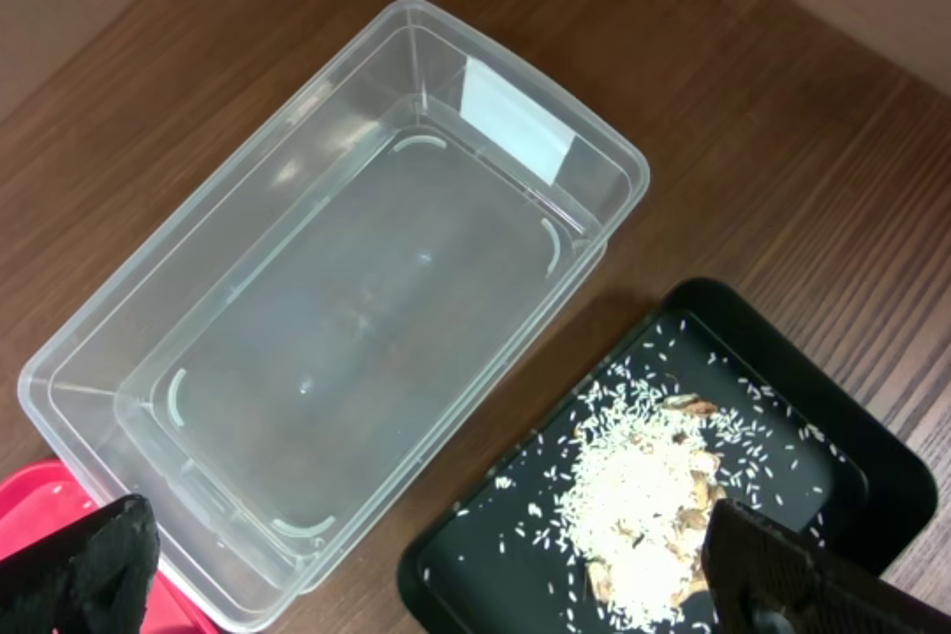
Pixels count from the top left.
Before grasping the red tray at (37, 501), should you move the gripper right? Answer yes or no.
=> no
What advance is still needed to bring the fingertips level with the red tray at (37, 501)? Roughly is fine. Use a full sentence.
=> The forward offset of the red tray at (37, 501) from the gripper's fingertips along the gripper's axis is 22 centimetres.
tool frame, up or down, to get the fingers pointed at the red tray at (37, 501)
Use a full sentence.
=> In gripper coordinates, pointing straight at the red tray at (37, 501) requires the gripper to move down.
